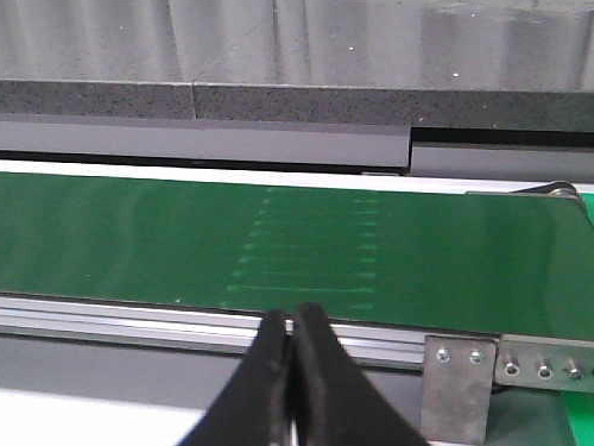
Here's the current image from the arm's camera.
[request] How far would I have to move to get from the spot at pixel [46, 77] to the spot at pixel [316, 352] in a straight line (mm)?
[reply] Somewhere around 605 millimetres.
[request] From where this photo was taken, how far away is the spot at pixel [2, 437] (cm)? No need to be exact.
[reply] Roughly 33 centimetres from the viewpoint.
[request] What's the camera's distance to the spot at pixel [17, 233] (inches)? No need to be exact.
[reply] Looks like 15 inches.
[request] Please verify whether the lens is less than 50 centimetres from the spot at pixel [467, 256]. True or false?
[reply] True.
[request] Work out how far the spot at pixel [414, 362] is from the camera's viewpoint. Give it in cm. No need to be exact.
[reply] Approximately 30 centimetres.
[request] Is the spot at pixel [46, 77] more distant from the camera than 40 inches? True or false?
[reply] False.
